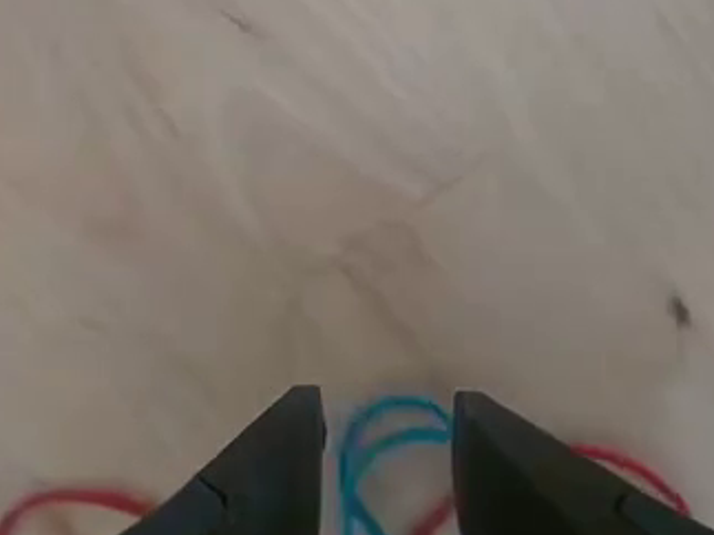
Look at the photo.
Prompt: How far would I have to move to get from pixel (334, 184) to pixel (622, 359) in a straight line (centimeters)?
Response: ~6.5 cm

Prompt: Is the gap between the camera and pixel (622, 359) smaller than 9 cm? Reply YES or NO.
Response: NO

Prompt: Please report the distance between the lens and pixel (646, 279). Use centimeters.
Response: ~13.8 cm

